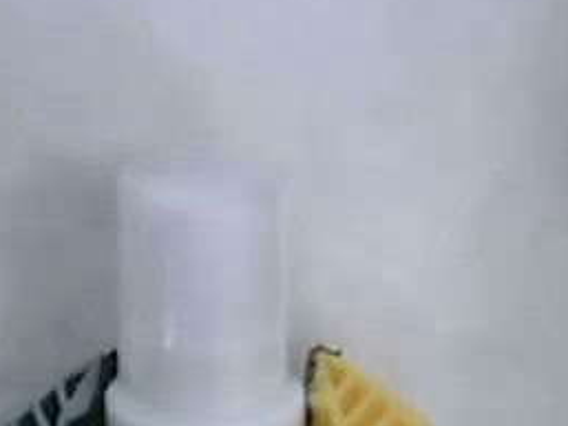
**Question:** What's the 3D distance the spot at x=36, y=292 to the spot at x=482, y=34 in centimetres? Reply in plain English.
**Answer:** About 6.4 cm, straight-line.

**Question:** Say the depth of the spot at x=447, y=292. Give it in centimetres. Reply in plain English.
**Answer:** It's roughly 13.2 cm from the lens.

**Question:** the camera and the spot at x=394, y=352 more than 9 cm apart? True or false?
**Answer:** true

**Question:** Compute the norm of the vector from the spot at x=394, y=352 to the spot at x=82, y=98. Give it in centimetres. Reply in plain English.
**Answer:** They're about 5.2 cm apart.

**Question:** At what distance from the camera does the spot at x=36, y=292 appear in centimetres? Reply in plain English.
**Answer:** The camera is 12.6 cm from the spot at x=36, y=292.

**Question:** The spot at x=82, y=98 — depth in centimetres? Reply in plain English.
**Answer:** Maybe 12.0 cm.

**Question:** Find the distance between the spot at x=482, y=100 and the spot at x=447, y=292. Give it in centimetres. Reply in plain English.
**Answer:** Just about 2.5 cm.

